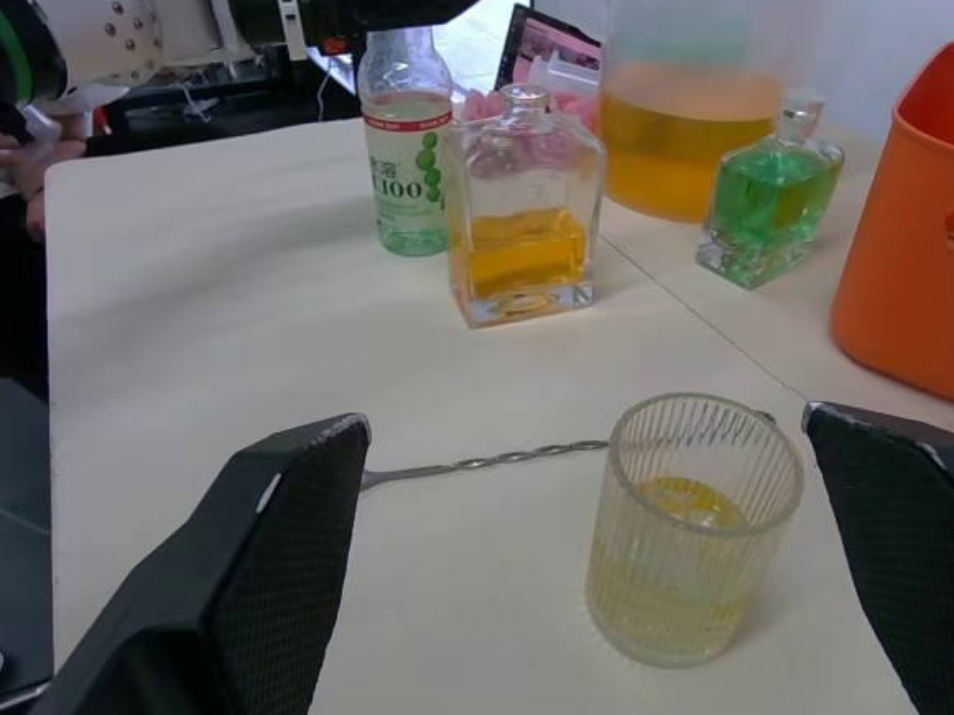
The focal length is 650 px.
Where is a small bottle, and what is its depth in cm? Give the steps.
Position in the image: (773, 193)
Opposite edges: (736, 282), (807, 97)
Apparent span = sqrt((807 - 736)**2 + (282 - 97)**2) = 198 px
Real span ~ 13.6 cm
Distance = focal length * real span / apparent span = 650 * 13.6 / 198 = 44.6 cm
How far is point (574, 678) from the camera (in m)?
0.263
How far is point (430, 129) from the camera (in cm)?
44.4
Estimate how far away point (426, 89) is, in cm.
43.0
